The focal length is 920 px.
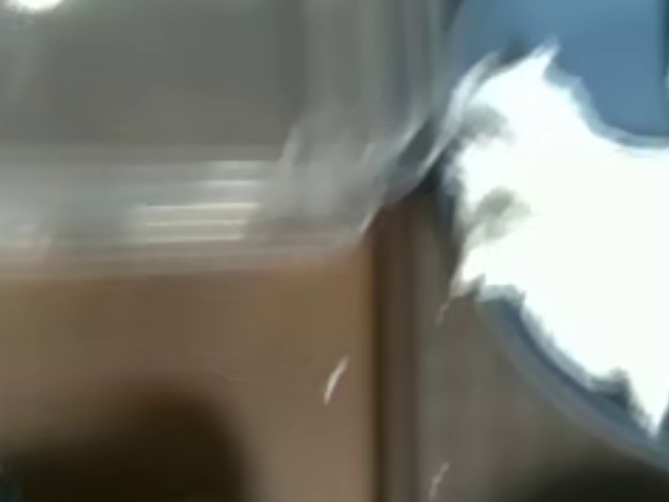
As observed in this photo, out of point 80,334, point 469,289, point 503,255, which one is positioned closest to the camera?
point 503,255

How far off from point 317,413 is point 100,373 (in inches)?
2.67

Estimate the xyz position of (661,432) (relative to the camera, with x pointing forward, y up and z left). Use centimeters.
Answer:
(27.8, -5.6, -10.1)

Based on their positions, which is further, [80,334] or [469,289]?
[469,289]

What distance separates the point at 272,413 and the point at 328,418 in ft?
0.06

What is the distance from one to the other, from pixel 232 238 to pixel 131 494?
8.3 cm

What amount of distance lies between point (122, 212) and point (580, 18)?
0.577ft

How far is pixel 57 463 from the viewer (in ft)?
0.93

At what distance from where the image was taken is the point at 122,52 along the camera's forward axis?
0.988 feet

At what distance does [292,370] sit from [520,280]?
0.08 m

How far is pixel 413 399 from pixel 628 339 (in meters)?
0.07

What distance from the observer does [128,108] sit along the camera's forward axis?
0.981 ft

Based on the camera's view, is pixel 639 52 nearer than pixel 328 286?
No

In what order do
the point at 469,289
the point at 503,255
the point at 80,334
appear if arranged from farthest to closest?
1. the point at 469,289
2. the point at 80,334
3. the point at 503,255

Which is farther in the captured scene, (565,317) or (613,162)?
(613,162)

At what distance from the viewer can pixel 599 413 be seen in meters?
0.27

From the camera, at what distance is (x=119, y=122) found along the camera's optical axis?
0.30 m

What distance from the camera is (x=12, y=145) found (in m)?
0.29

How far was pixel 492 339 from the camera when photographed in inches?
12.32

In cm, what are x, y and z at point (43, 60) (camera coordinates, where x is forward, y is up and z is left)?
(29.6, 6.1, 9.1)

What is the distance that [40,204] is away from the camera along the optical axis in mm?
290

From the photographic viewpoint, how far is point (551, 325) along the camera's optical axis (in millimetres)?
277

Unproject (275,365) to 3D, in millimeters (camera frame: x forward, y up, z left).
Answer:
(300, -36, 18)
